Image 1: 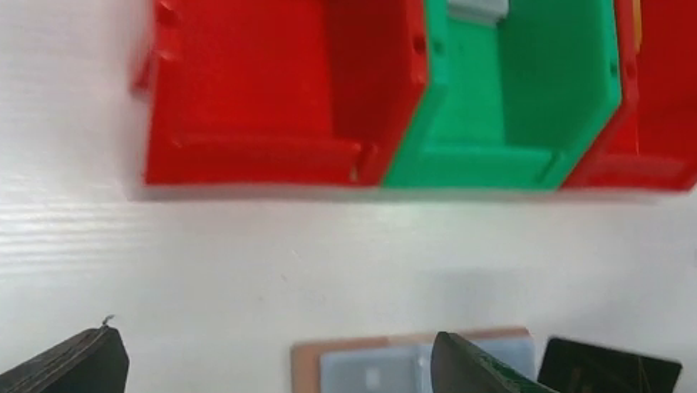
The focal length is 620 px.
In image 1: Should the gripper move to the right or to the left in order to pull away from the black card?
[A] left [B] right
A
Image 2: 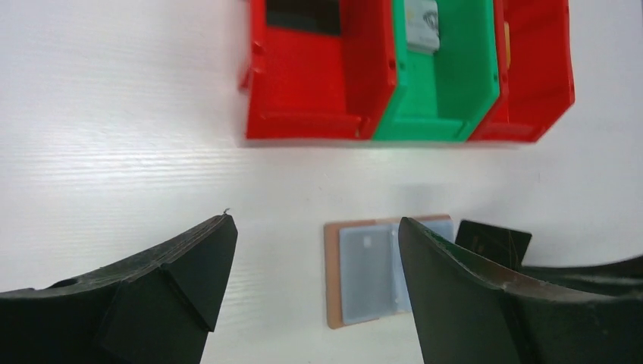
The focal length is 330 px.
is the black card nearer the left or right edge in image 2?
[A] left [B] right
B
